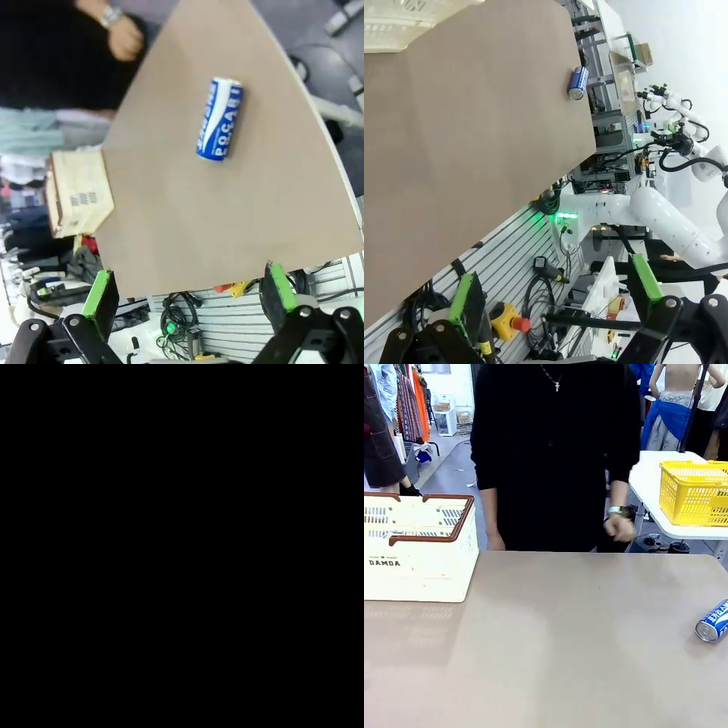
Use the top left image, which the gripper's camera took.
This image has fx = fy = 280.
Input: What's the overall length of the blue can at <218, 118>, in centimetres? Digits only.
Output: 14.0
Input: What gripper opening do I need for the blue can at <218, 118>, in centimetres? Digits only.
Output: 5.3
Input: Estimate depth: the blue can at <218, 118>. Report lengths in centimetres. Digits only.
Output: 43.6
